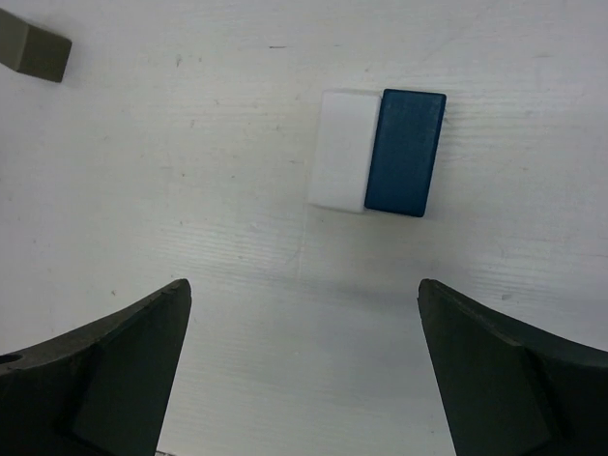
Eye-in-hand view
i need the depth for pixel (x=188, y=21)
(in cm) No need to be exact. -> 22 cm
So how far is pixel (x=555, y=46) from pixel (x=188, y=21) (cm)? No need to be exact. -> 19 cm
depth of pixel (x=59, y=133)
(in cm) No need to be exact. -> 26 cm
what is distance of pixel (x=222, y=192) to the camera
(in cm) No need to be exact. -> 23 cm
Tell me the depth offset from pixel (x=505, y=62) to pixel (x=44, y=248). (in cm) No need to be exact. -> 10 cm
